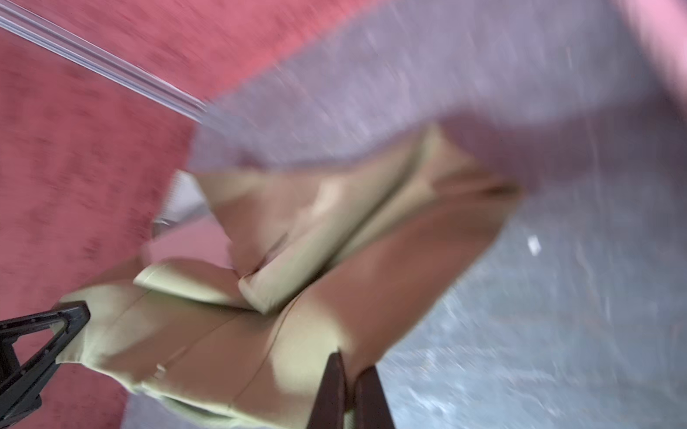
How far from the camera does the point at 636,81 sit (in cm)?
18.3

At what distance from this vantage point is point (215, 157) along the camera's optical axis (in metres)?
0.58

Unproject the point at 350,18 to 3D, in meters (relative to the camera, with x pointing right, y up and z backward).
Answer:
(0.010, 0.251, -0.395)

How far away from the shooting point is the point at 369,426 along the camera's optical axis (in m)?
0.07

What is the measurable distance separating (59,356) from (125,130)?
540 mm

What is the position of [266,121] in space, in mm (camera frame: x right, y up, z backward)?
(-126, 143, -477)

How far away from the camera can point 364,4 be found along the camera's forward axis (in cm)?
38.3

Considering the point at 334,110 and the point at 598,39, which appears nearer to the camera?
the point at 598,39

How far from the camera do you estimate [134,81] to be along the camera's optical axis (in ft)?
2.03

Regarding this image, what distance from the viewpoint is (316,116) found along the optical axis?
395mm

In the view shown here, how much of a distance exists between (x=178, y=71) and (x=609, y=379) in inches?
29.79

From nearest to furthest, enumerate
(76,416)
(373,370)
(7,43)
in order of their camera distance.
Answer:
(373,370) < (7,43) < (76,416)

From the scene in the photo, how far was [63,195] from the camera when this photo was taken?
21.59 inches

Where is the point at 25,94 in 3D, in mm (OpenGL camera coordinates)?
(-565, 200, -512)

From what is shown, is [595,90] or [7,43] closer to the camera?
[595,90]

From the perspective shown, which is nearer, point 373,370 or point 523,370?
point 373,370

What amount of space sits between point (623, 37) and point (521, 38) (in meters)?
0.07

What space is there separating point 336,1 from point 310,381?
0.44 m

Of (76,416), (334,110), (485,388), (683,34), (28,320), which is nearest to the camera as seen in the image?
(683,34)

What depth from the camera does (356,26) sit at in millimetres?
383

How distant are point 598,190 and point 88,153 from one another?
0.78 meters

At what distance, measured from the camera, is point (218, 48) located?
0.52m

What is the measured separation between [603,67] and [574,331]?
0.540 ft
